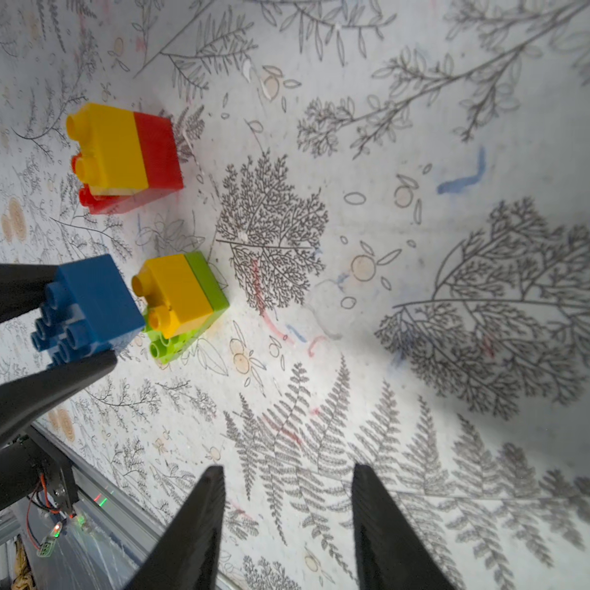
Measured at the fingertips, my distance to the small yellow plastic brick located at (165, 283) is 9.3 cm.
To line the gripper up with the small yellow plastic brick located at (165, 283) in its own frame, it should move 5.5 cm left and 2.6 cm up.
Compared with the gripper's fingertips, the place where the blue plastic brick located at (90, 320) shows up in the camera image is higher.
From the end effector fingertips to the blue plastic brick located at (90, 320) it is 8.6 cm.
